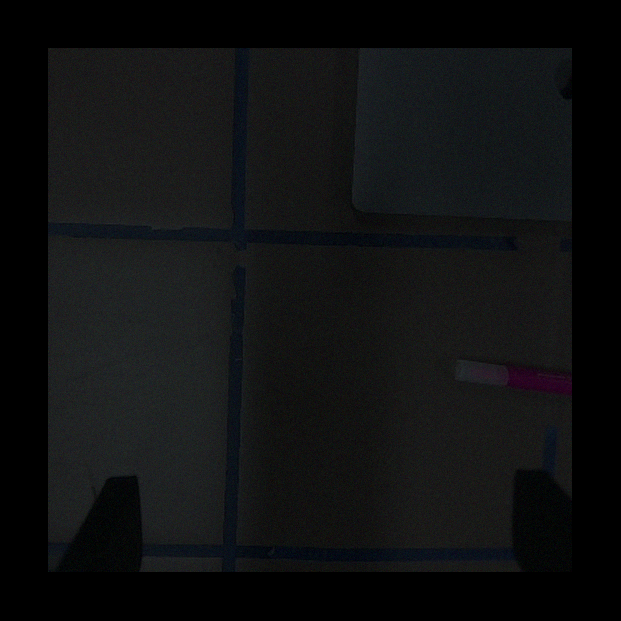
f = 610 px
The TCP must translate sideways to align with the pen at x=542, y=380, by 184 mm to the right.
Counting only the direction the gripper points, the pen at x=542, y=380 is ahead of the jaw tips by 290 mm.
